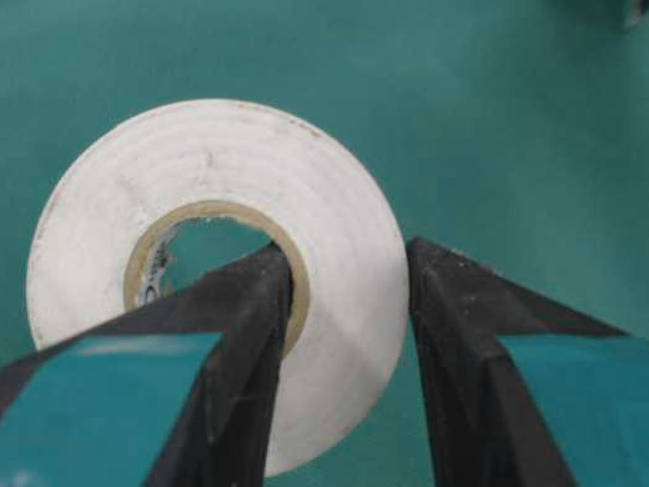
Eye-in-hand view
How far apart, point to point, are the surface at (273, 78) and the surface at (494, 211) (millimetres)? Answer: 79 millimetres
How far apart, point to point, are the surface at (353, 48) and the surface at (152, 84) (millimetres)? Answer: 63 millimetres
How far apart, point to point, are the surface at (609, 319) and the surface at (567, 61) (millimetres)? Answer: 79 millimetres
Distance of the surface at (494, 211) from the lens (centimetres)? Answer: 24.1 centimetres
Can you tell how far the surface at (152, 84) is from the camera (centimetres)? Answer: 24.4 centimetres
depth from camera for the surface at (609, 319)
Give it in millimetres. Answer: 240 millimetres
